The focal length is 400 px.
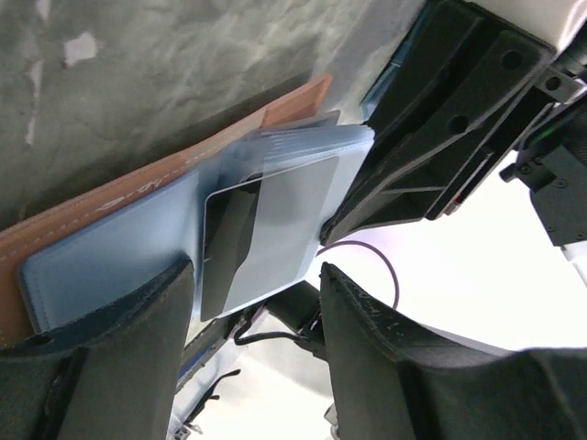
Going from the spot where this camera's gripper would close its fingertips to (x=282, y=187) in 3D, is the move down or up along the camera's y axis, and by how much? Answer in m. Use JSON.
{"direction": "up", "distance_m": 0.030}

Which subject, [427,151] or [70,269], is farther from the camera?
[427,151]

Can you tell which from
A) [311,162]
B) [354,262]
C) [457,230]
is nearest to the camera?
[311,162]

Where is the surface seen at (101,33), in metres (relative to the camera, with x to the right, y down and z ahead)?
(-0.038, -0.037, 0.076)

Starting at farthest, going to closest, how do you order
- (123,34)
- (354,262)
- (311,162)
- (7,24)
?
1. (354,262)
2. (311,162)
3. (123,34)
4. (7,24)

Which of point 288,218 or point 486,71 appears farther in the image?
point 486,71

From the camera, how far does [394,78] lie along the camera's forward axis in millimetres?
199

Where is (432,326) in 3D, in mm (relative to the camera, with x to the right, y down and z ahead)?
(264, 204, 768)

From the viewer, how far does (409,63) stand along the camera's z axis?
0.20 m

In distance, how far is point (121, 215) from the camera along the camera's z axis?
0.10m

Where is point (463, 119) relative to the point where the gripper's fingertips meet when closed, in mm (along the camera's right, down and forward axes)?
(92, -64, 37)

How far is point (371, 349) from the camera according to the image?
7.4 cm

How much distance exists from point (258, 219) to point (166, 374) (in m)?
0.06

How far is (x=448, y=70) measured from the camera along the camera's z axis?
191mm

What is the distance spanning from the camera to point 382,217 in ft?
0.72

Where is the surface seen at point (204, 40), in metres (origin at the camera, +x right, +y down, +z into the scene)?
(-0.024, -0.048, 0.105)

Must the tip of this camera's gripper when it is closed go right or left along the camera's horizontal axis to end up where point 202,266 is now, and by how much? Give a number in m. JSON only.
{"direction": "left", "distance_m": 0.020}

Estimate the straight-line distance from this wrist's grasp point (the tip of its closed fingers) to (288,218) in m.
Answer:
0.02

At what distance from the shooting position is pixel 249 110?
0.516 feet

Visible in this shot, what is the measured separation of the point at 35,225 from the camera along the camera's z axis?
0.08m

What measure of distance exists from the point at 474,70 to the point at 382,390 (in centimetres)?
16.3

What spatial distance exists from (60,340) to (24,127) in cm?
4.2

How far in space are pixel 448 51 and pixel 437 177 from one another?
0.06m

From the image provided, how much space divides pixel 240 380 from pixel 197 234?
81.9cm

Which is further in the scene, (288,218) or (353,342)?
(288,218)

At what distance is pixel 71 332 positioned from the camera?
7.8cm

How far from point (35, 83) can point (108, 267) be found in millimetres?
51
